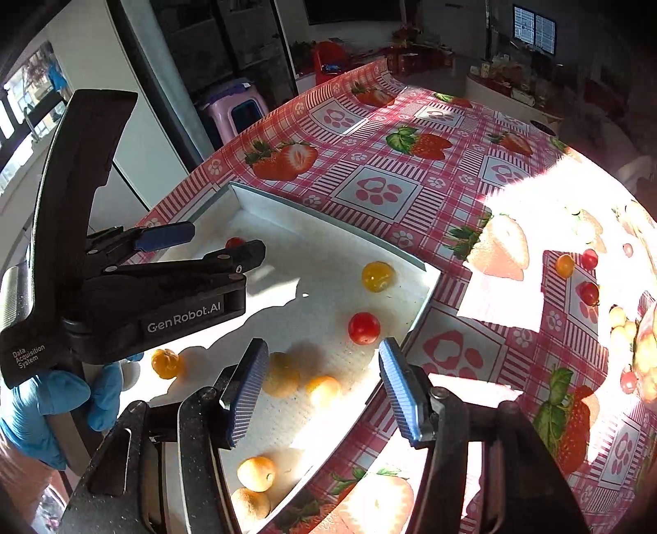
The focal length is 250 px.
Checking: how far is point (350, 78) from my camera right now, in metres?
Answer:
~0.331 m
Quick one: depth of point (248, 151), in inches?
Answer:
~10.5 in
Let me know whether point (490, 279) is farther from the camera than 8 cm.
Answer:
yes
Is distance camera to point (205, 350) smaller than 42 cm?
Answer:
yes
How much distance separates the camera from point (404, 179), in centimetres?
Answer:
~24.7 cm
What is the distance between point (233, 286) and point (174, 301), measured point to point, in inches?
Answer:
~1.2 in
